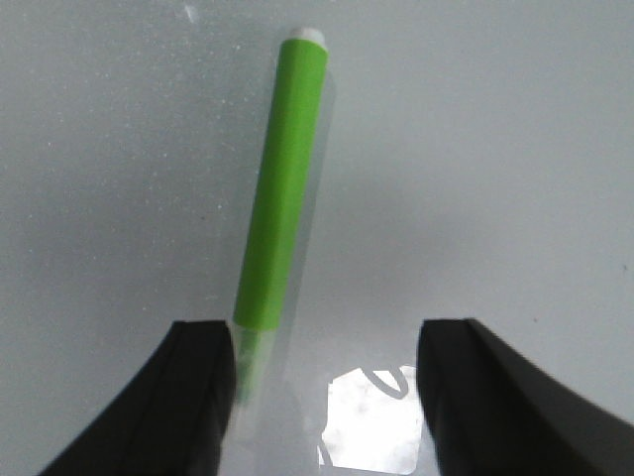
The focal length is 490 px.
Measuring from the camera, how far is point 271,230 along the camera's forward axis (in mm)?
149

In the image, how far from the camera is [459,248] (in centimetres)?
16.7

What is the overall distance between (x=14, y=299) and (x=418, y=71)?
0.154 meters

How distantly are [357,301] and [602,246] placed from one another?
86 millimetres

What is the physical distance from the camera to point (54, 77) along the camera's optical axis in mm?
162

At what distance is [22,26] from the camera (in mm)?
162

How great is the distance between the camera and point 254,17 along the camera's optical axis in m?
0.164

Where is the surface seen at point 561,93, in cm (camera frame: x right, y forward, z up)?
(8.4, 16.8, 4.5)

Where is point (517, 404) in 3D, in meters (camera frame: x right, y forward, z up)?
(0.033, 0.080, -0.029)

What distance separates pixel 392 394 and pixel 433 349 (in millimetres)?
75

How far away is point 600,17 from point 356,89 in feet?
0.288

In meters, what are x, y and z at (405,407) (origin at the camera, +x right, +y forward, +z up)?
(0.031, 0.166, -0.061)

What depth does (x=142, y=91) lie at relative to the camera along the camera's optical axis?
0.163m

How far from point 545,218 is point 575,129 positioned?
0.105 feet

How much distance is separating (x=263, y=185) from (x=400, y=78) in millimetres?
61

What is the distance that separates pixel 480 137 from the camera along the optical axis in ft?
0.548

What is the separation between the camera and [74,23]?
0.532ft

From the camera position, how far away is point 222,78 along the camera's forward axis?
0.537 feet
